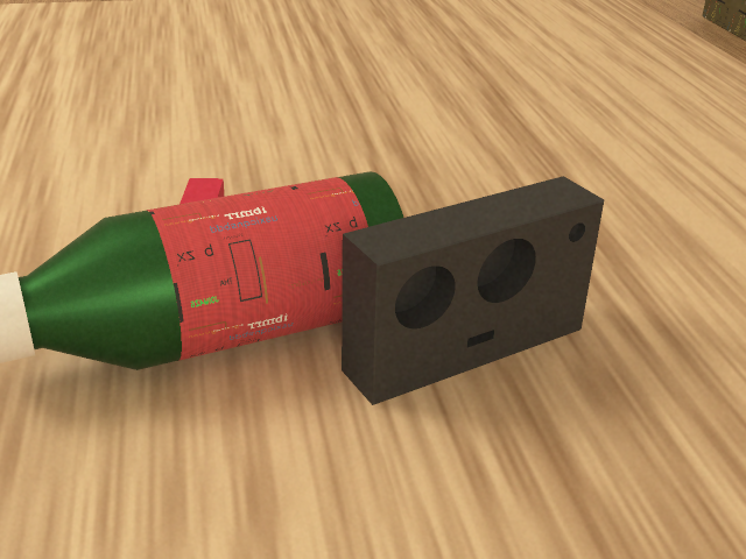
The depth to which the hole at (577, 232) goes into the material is 0.4 cm.
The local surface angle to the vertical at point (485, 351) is 0 deg.
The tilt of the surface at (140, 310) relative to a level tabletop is 72 deg.
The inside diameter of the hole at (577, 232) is 0.8 cm.
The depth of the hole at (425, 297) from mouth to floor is 1.2 cm.
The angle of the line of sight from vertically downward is 58 deg.
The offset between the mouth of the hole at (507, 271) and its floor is 1.2 cm.
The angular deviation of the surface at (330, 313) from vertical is 24 deg.
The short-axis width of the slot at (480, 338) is 0.4 cm.
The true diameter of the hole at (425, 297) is 2.5 cm.
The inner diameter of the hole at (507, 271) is 2.6 cm.
